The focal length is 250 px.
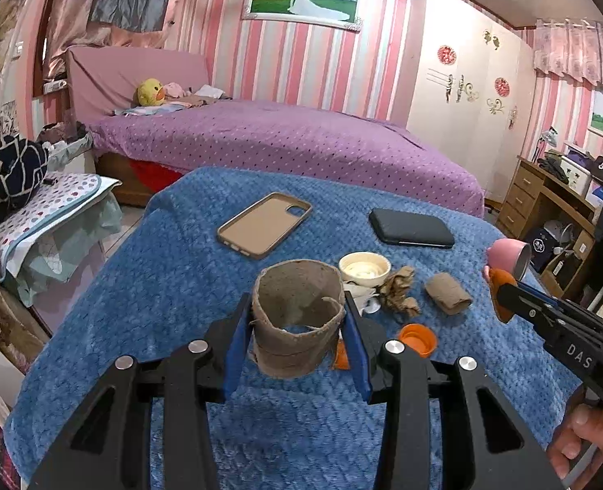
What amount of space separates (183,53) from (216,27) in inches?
26.28

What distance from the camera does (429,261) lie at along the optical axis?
0.353 meters

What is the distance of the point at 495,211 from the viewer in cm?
227.1

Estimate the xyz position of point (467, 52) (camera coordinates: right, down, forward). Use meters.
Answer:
(1.656, -1.861, 1.517)

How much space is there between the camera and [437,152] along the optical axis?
1.328 meters

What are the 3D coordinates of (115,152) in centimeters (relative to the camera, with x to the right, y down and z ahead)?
(-93.9, -46.1, 96.1)

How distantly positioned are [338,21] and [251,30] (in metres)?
0.975

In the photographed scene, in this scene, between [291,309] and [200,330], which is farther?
[200,330]

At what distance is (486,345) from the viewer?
0.229 meters

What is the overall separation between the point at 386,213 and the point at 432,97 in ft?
7.419

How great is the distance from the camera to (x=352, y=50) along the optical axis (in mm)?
2155

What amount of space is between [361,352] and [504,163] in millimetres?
3197

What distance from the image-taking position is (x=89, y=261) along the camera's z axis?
1.781 feet

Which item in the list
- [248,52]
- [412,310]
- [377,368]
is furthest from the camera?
[248,52]

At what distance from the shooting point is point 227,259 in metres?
0.282

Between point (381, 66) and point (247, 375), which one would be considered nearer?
point (247, 375)

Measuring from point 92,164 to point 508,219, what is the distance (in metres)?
3.190

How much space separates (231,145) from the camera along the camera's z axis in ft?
3.130

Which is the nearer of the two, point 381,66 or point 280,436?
point 280,436

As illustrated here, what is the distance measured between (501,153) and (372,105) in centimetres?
160.3

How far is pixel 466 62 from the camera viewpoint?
1.583 metres

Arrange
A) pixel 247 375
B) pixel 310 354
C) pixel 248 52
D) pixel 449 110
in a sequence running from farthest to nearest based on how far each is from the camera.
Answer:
pixel 248 52 → pixel 449 110 → pixel 247 375 → pixel 310 354

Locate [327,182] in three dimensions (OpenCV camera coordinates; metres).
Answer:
(0.051, -0.121, 0.486)
